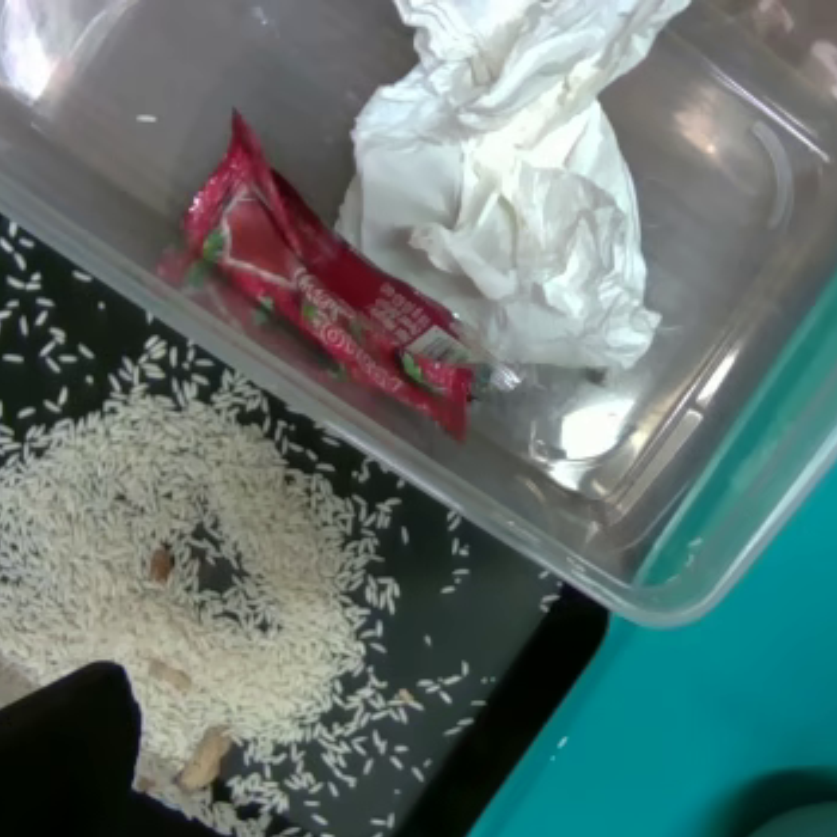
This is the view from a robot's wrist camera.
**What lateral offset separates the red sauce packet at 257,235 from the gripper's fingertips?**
3.3in left

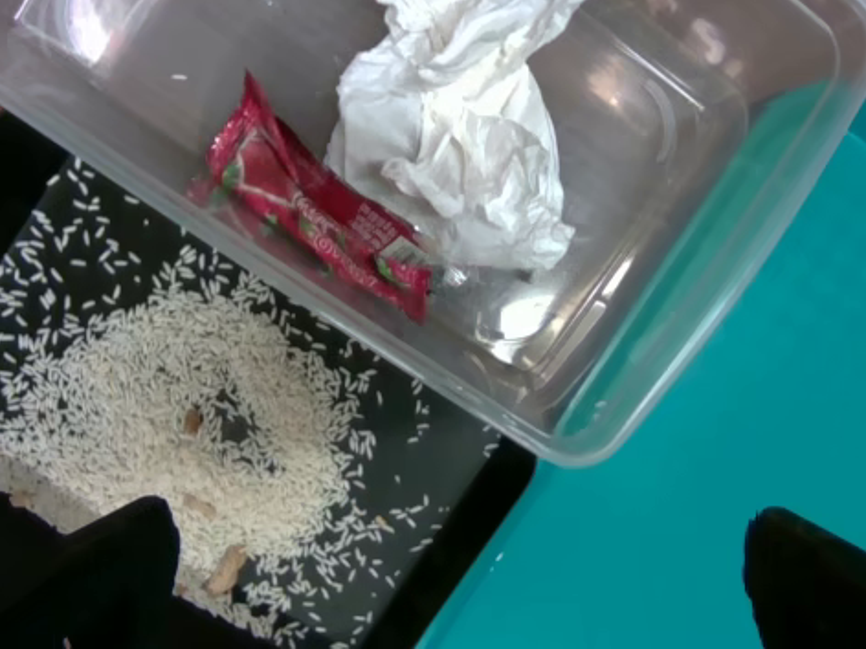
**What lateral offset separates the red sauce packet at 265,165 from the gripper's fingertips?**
3.3in left

